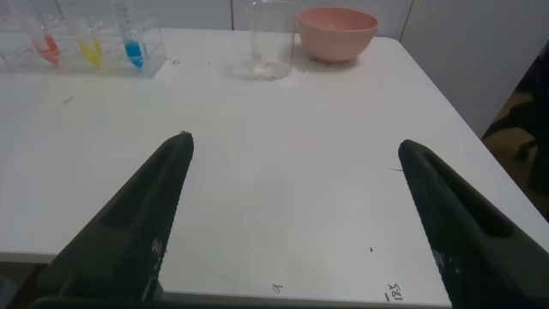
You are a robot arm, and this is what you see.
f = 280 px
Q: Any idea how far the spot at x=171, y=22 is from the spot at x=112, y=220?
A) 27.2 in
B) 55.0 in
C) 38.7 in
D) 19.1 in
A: A) 27.2 in
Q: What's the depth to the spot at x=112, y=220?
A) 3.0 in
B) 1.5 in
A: A) 3.0 in
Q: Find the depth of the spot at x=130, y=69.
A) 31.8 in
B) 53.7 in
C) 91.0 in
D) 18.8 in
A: D) 18.8 in
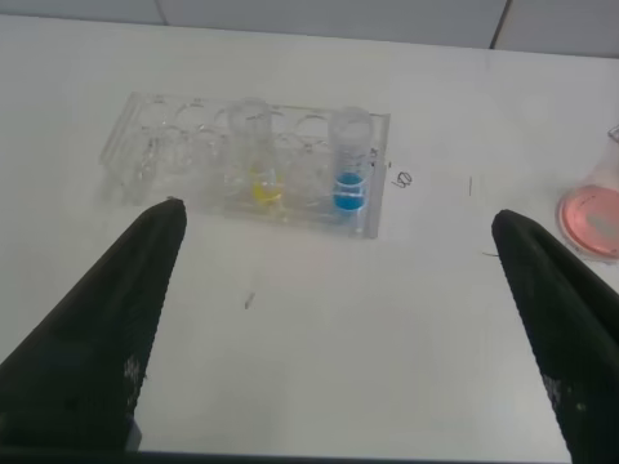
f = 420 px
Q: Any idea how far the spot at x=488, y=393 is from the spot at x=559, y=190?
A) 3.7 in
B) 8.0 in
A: B) 8.0 in
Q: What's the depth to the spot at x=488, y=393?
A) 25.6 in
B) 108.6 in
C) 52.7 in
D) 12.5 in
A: D) 12.5 in
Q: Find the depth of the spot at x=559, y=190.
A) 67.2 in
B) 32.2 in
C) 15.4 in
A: C) 15.4 in
